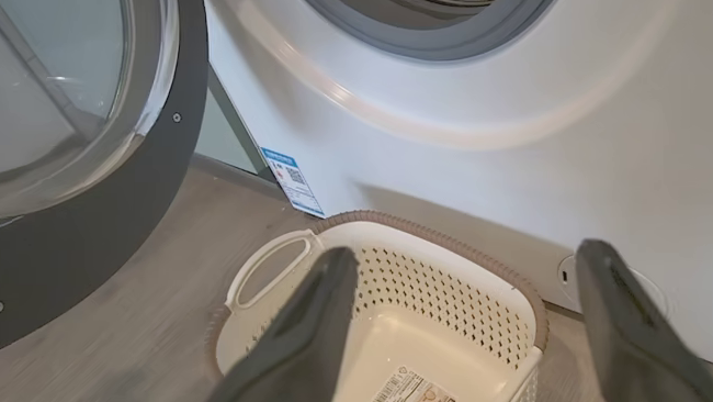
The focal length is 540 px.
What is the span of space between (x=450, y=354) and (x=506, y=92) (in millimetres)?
312

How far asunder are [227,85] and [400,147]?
10.52 inches

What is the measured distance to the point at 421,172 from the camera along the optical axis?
0.560 metres

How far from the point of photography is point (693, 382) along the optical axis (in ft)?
0.215

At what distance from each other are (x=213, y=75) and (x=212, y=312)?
0.320m

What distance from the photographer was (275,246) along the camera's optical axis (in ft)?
1.897

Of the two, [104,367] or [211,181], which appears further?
[211,181]

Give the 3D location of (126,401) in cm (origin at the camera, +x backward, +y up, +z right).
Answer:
(-73.0, -24.7, -27.8)

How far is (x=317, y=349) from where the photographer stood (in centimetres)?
8.5

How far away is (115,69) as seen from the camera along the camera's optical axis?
1.730 feet

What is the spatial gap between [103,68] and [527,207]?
0.401 metres

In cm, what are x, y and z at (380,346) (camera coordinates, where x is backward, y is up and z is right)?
(-64.1, -17.0, 2.9)

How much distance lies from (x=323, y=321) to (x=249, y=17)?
0.530m

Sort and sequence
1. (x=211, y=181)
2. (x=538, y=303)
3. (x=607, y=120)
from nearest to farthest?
(x=607, y=120) → (x=538, y=303) → (x=211, y=181)

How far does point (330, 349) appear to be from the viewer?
8.9 centimetres

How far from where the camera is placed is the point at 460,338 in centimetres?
59.9

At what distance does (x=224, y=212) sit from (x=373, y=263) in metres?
0.401

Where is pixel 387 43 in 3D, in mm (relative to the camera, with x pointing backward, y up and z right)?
(-483, 141, 28)

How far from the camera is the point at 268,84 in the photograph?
63.2cm

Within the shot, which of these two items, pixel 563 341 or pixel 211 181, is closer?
pixel 563 341

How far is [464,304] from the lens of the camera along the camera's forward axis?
570mm

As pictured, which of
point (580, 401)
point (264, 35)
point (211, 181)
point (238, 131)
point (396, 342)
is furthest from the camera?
point (211, 181)

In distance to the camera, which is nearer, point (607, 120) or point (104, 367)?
point (607, 120)
